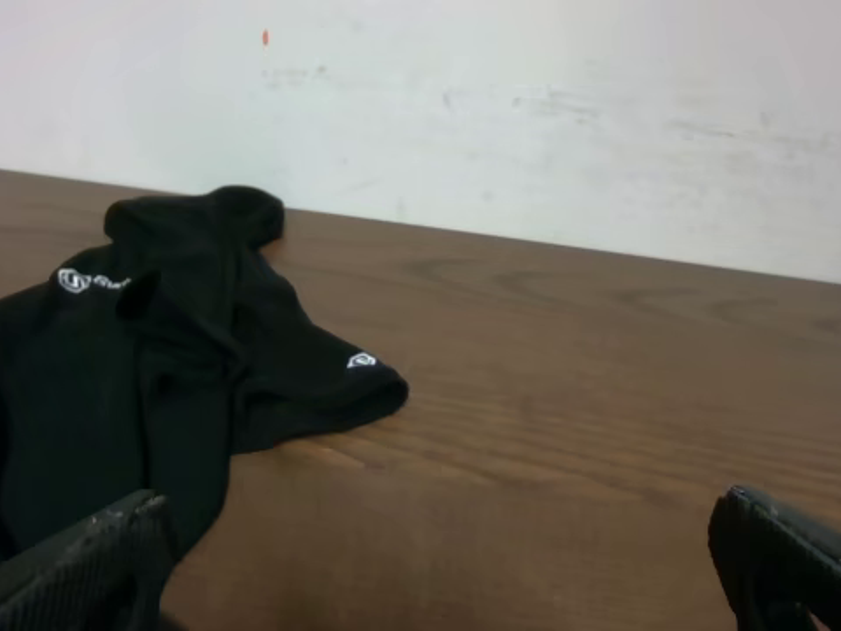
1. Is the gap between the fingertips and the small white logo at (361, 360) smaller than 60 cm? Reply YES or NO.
YES
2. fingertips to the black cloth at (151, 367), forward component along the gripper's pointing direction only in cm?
20.7 cm
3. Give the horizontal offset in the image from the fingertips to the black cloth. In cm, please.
16.8 cm to the left
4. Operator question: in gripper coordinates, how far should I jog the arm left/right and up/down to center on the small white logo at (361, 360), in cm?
5.4 cm to the left, 11.6 cm down
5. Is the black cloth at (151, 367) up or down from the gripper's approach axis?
down
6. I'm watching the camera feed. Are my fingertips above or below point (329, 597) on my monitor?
above
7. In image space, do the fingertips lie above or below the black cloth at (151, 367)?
below
